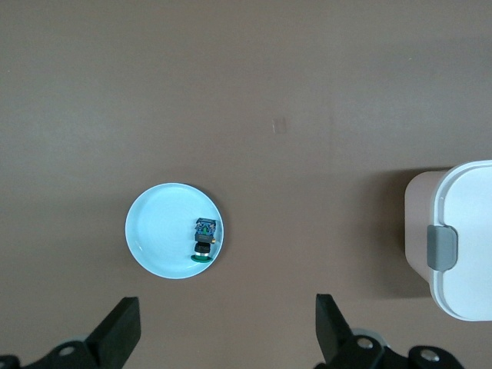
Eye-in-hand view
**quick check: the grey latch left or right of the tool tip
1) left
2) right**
2

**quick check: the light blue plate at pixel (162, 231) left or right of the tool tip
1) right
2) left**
2

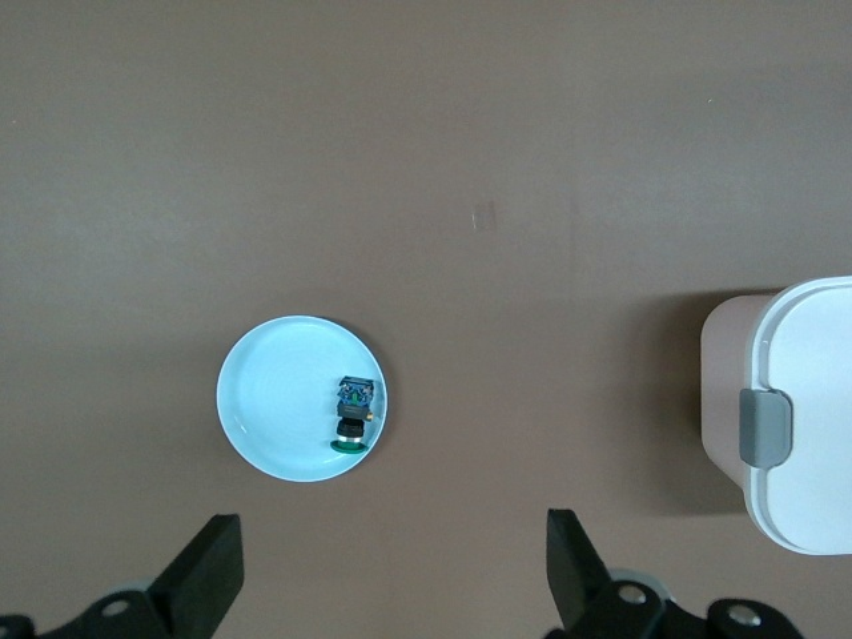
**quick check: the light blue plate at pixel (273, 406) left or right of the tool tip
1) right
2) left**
2

